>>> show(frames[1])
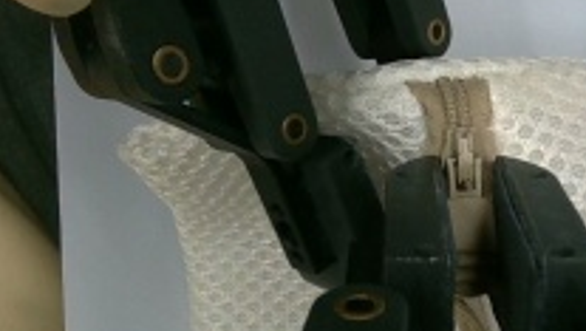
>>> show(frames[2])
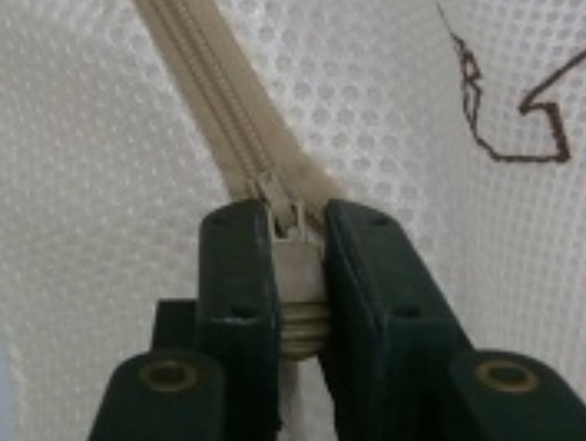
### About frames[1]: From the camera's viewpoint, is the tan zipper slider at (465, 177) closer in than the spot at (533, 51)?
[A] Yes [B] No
[A]

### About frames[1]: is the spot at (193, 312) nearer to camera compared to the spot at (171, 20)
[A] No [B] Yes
[A]

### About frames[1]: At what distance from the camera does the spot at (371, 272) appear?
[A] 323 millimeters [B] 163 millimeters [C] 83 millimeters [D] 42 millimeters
[C]

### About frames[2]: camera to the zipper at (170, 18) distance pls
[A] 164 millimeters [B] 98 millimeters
[B]

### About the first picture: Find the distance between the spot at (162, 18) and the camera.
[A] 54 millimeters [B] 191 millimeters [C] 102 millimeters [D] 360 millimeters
[C]

